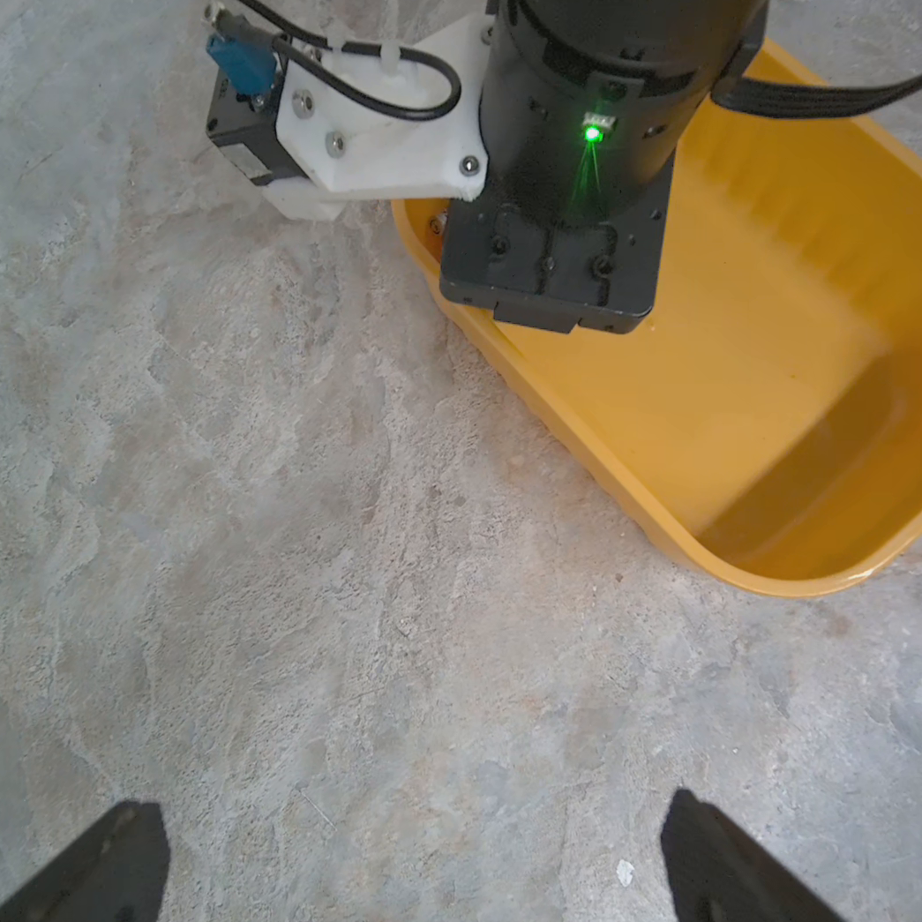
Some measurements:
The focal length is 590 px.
Report the distance the shallow yellow plastic storage box @ (837, 371) lies ahead of the fingertips along the gripper's heading.
Answer:
about 8.0 in
Is the tool tip left of the shallow yellow plastic storage box @ (837, 371)?
Answer:
yes
